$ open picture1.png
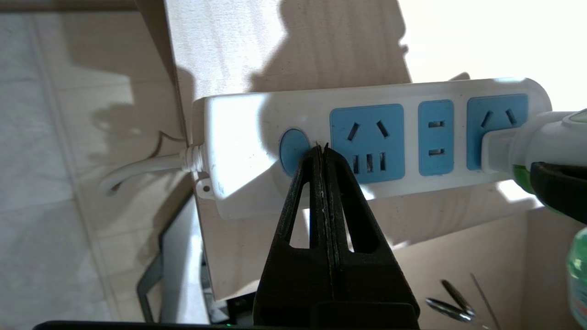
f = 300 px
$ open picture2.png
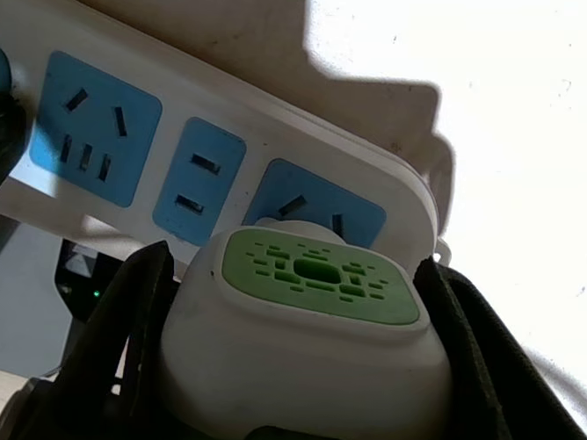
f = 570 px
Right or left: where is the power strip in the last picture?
Left.
